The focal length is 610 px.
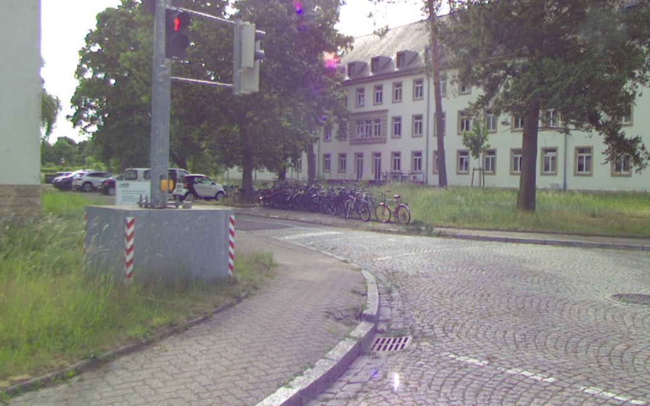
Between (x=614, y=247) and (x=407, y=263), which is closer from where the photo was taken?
(x=407, y=263)

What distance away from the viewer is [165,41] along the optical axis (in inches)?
299

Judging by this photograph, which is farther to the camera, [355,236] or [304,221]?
[304,221]

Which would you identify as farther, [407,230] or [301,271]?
[407,230]

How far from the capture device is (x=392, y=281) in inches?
354

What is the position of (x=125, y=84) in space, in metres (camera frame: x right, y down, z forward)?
(-15.42, -8.90, 47.58)

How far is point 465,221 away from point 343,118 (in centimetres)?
5128

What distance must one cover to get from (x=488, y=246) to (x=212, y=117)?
53.0 feet

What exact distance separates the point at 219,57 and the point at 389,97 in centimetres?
3734

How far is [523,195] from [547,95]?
281 inches

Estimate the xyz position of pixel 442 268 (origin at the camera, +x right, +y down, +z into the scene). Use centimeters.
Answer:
(206, 111, 1075)

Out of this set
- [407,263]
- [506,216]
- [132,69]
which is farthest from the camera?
[132,69]

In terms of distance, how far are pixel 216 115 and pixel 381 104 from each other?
39193 mm

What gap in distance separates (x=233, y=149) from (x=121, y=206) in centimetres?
2269

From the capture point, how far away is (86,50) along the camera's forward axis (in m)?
53.6

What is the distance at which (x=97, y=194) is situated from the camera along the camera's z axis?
848 inches

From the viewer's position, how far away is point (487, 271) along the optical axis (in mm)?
10226

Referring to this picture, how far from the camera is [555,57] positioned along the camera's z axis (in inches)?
801

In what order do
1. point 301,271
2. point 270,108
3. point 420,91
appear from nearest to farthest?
point 301,271
point 270,108
point 420,91

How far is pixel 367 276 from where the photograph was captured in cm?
920

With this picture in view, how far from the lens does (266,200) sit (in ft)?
99.0

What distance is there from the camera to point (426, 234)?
16902mm

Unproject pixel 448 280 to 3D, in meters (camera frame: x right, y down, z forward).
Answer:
(1.89, 1.13, 9.34)
